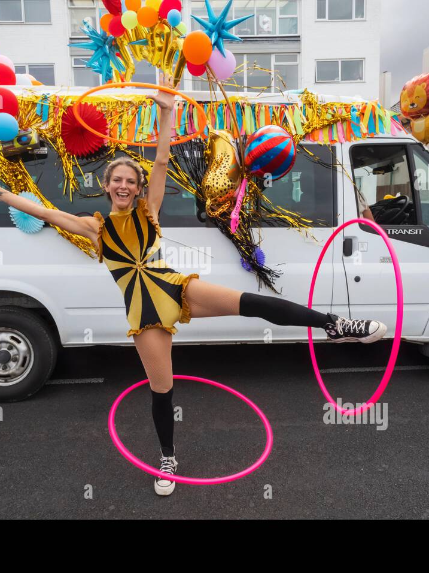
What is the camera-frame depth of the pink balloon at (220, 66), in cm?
372.7
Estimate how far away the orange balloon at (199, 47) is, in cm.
331.1
